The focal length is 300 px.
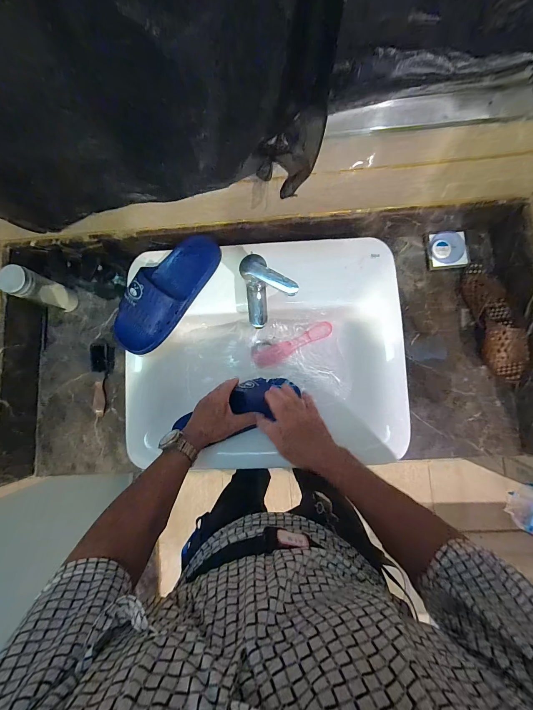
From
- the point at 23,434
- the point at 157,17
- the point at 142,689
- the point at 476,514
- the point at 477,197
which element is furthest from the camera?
the point at 476,514

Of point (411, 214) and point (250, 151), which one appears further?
point (411, 214)

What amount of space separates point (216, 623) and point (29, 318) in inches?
27.89

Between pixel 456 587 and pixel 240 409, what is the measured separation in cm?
37.5

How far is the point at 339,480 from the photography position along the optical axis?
17.90 inches

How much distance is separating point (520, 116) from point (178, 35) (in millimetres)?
398

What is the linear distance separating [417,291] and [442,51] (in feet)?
1.516

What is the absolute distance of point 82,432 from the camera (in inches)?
26.69

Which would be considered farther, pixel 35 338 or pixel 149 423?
pixel 35 338

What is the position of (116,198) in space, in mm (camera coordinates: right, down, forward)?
(-211, -221, 421)

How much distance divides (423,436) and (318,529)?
0.365 metres

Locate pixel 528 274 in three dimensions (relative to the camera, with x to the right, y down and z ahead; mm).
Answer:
(524, -161, 595)

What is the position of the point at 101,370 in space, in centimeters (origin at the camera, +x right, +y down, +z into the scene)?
(-37.4, 3.6, 67.7)

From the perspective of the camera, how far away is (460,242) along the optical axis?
2.217 feet

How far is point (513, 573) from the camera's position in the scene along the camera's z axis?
29.8 cm

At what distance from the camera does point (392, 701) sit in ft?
0.571

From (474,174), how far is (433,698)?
2.222 ft

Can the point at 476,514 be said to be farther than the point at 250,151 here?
Yes

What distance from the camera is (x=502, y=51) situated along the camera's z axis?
27.5 cm

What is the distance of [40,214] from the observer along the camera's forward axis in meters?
0.465

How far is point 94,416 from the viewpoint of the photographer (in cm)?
67.8

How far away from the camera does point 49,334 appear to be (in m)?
0.701

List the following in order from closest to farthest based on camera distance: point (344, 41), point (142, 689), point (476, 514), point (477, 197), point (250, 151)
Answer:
1. point (142, 689)
2. point (344, 41)
3. point (250, 151)
4. point (477, 197)
5. point (476, 514)
